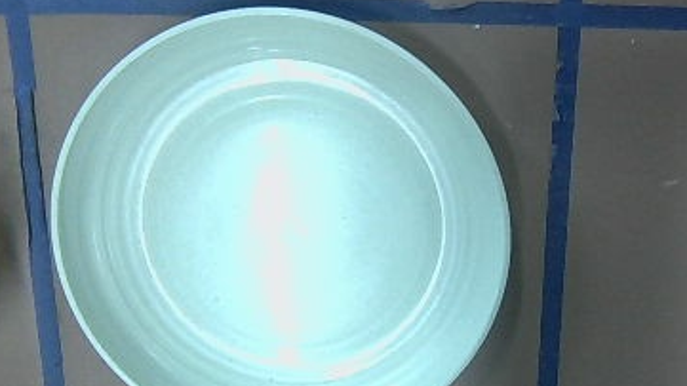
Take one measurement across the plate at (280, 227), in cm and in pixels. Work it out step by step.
Actual size ≈ 19.9 cm
Edge pixels: (52, 227), (509, 227)
Size in pixels = 509 − 52 = 457 px
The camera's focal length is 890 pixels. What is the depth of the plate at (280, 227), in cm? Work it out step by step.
Distance = focal length × actual size / size in pixels = 890 × 19.9 / 457 = 38.8 cm
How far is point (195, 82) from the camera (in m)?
0.382
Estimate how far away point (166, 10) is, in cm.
38.5
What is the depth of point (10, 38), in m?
0.388
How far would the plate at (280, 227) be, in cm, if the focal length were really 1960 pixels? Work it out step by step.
Distance = focal length × actual size / size in pixels = 1960 × 19.9 / 457 = 85.3 cm
